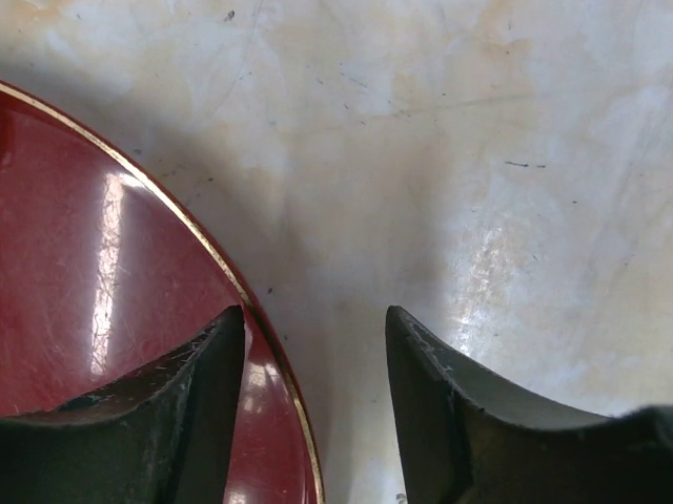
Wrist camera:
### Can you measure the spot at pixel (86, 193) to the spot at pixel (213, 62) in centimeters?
Approximately 6.3 cm.

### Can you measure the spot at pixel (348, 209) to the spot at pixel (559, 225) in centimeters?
Approximately 6.8 cm.

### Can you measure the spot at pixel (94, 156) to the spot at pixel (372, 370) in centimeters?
Approximately 12.1 cm.

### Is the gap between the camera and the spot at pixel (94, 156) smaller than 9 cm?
No.

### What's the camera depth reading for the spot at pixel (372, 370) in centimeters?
Approximately 16.1 cm.

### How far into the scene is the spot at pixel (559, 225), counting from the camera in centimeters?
Approximately 14.6 cm.

